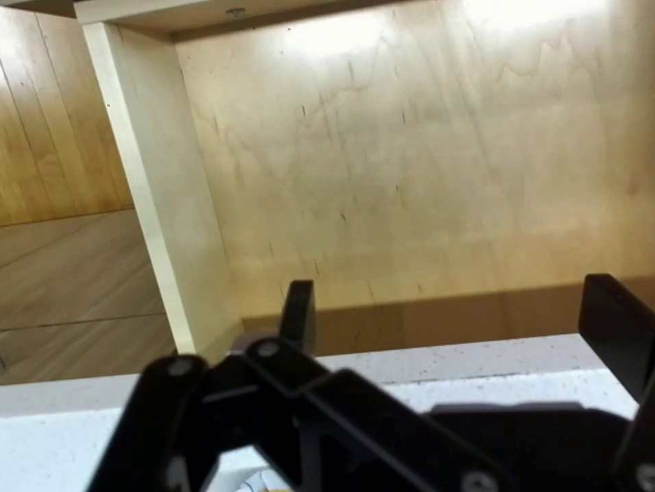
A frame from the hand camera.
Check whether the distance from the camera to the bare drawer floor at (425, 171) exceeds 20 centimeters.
Yes

